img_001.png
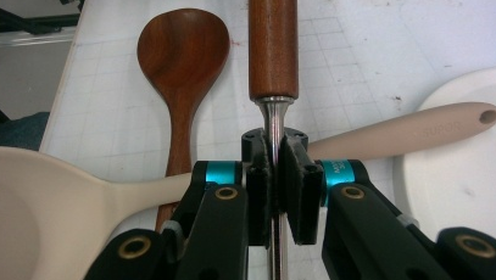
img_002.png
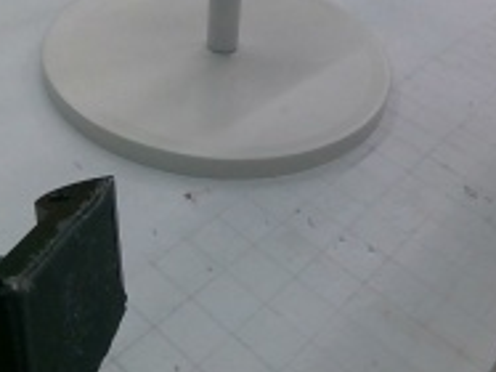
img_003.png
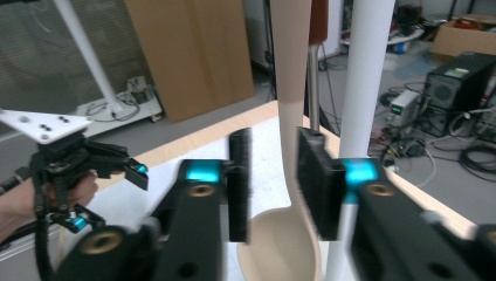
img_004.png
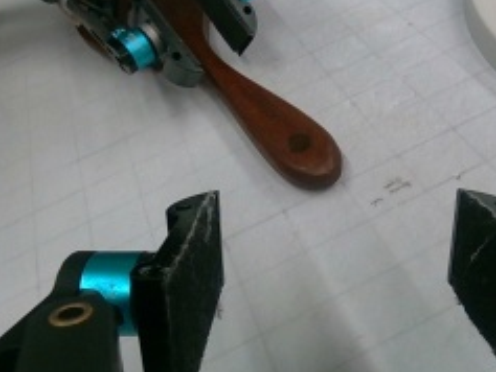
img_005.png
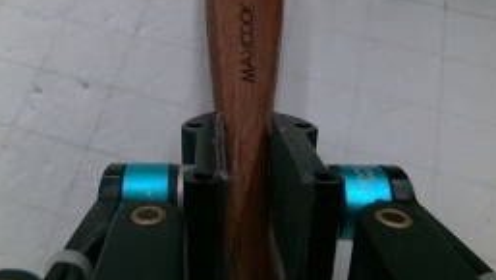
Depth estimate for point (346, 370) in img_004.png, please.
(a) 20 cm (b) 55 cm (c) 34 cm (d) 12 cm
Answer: d
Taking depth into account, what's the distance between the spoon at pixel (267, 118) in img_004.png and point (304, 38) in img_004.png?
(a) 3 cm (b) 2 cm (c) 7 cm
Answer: c
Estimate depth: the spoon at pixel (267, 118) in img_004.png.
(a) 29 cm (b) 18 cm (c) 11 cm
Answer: b
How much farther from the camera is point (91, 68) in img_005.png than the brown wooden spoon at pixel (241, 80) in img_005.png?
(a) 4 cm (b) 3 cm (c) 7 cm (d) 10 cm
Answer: b
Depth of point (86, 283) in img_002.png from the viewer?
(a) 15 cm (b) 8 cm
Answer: b
